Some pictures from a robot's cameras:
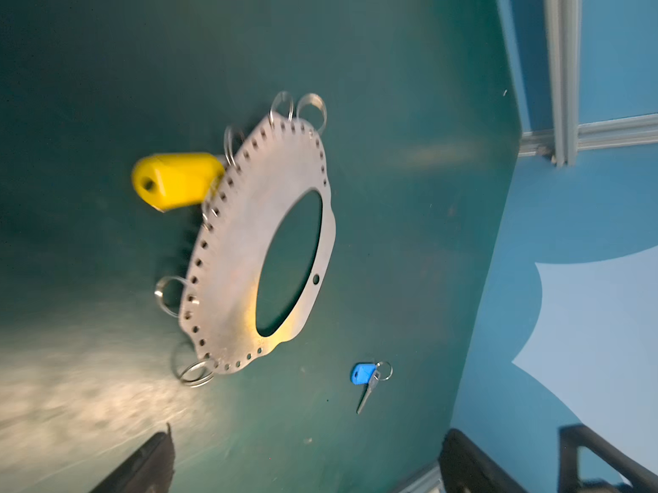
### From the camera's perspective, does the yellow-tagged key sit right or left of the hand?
left

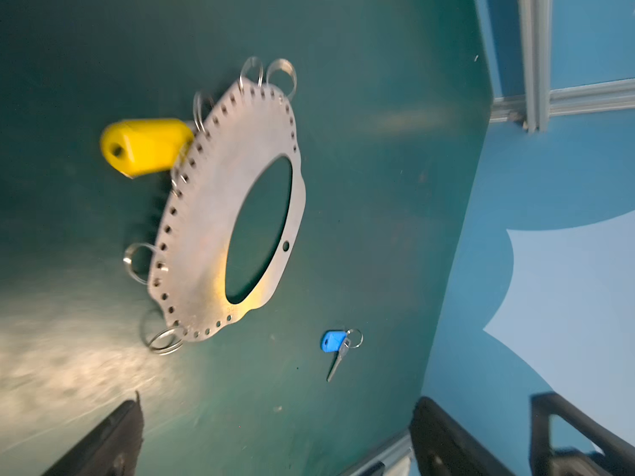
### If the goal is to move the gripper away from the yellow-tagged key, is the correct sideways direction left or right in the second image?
right

